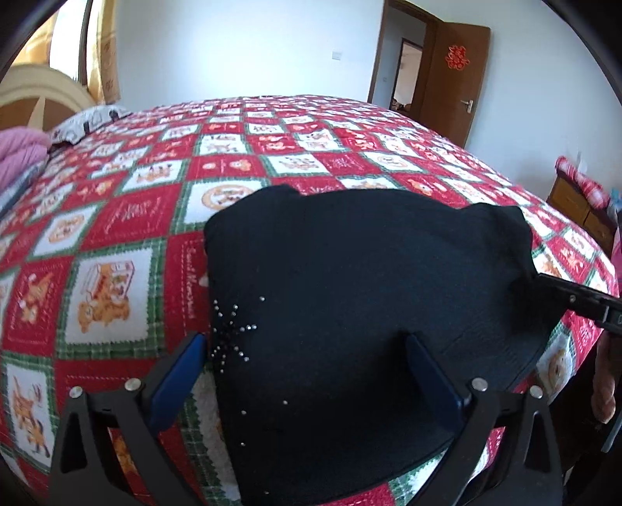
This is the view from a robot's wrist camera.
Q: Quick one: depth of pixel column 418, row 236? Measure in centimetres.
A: ~13.8 centimetres
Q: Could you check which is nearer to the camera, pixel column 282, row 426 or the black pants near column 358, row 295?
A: pixel column 282, row 426
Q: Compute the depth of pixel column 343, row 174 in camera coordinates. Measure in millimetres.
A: ~299 millimetres
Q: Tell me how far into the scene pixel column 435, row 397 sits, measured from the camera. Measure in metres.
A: ~0.069 metres
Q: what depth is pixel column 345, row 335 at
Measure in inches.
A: ~4.0 inches
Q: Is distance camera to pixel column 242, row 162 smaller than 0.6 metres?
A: yes
